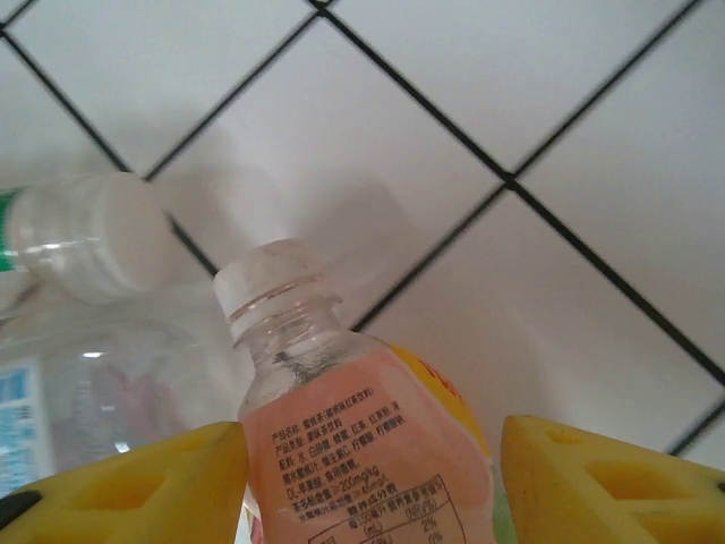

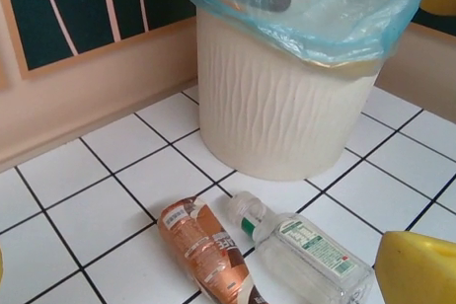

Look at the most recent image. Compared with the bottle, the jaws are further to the left in the image.
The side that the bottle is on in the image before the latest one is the left.
